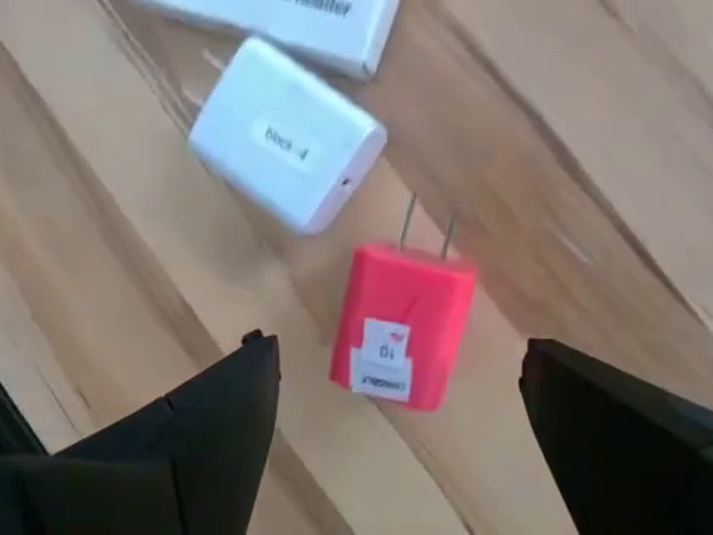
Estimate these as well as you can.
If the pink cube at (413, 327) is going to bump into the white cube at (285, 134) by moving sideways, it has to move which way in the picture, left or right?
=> left
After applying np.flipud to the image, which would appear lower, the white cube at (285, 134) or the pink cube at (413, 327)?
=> the white cube
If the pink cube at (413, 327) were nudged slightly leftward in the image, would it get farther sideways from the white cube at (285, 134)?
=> no
